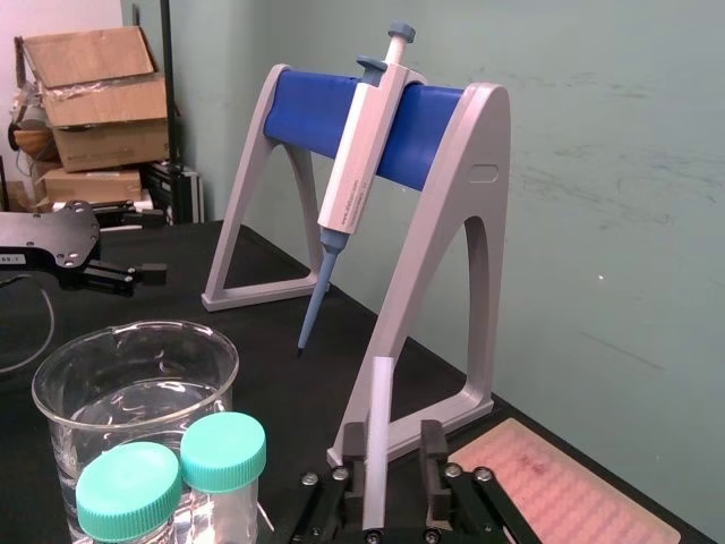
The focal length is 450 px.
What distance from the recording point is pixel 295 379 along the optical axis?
42.1cm

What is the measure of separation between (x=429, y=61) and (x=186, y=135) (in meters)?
1.30

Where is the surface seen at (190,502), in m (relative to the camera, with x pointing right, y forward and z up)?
(-0.071, 0.179, -0.090)

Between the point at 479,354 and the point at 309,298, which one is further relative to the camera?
the point at 309,298

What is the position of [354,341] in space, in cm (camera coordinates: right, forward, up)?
(-1.4, 49.3, -6.9)

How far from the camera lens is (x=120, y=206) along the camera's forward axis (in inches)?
16.16

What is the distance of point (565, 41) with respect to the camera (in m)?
0.60

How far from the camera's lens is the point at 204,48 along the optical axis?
4.900ft

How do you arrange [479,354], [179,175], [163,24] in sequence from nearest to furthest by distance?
[479,354]
[163,24]
[179,175]

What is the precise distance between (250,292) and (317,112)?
24.1 cm

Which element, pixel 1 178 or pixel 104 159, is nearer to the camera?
pixel 104 159

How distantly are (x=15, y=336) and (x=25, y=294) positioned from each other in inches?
3.78

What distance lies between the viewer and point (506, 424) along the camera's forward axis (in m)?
0.32

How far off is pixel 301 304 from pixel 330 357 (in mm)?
124

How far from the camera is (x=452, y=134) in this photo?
0.27 meters

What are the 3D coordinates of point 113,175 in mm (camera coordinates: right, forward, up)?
(-937, 1639, 386)

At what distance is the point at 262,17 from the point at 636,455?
4.195 feet

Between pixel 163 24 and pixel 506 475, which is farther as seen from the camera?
pixel 163 24

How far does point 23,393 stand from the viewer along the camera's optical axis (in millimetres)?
363

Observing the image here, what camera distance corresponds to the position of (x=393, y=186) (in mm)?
888

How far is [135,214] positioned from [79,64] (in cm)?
148.7

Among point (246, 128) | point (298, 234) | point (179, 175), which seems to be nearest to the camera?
point (179, 175)

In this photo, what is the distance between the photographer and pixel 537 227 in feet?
2.21
